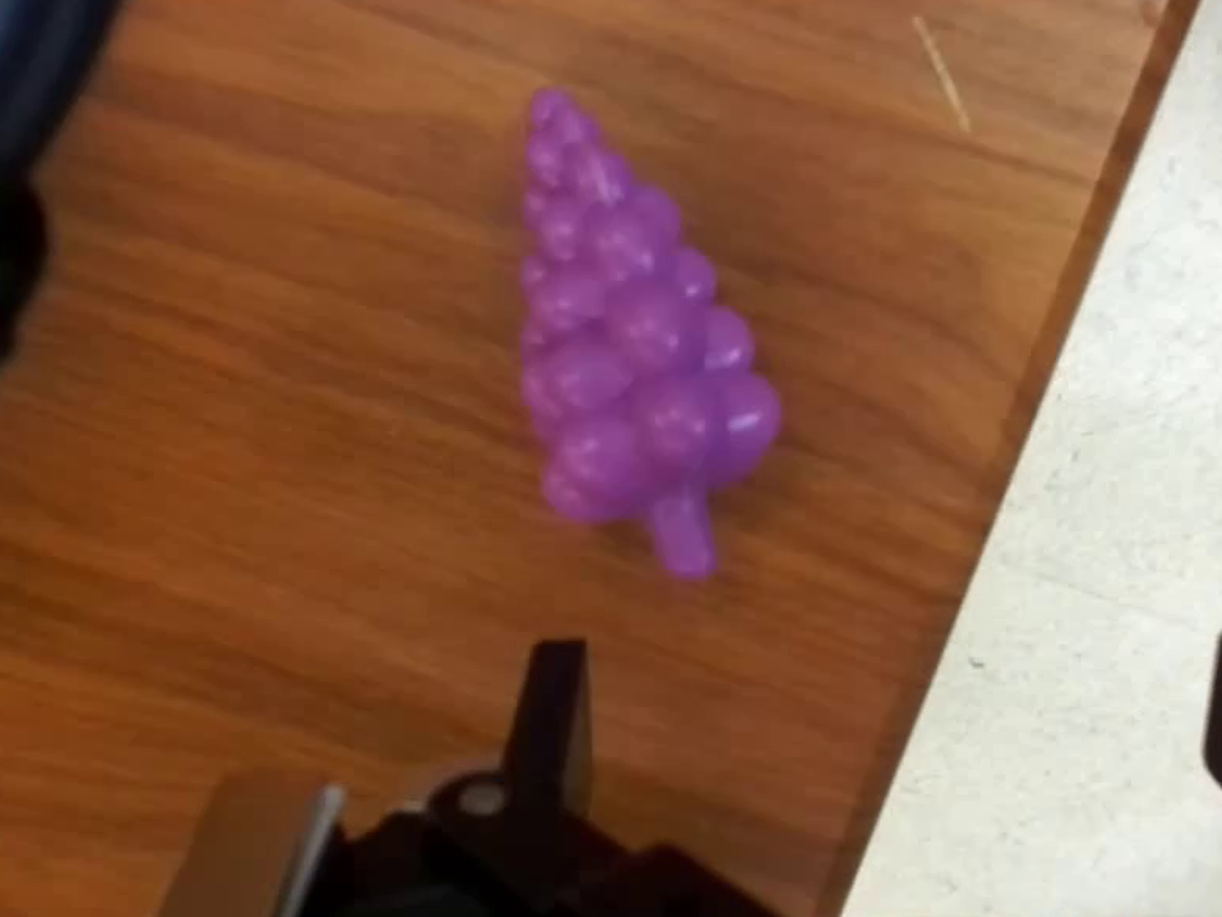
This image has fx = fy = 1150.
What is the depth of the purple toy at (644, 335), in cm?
19.1
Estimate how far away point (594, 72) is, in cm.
21.1
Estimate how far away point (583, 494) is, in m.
0.19
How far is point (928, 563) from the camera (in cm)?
22.1
